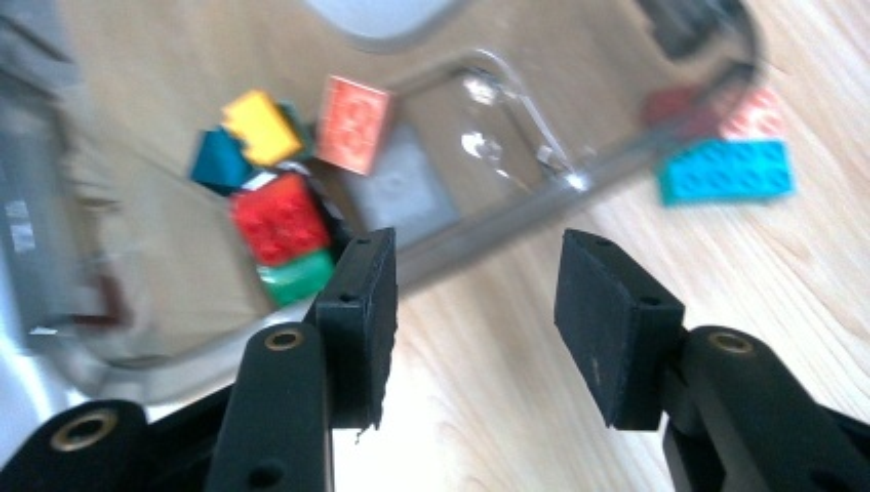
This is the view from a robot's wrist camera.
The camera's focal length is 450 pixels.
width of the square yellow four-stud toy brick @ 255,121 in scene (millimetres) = 22
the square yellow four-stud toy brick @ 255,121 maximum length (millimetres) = 34
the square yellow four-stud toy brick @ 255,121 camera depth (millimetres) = 214
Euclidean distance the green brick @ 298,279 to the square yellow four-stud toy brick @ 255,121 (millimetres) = 79
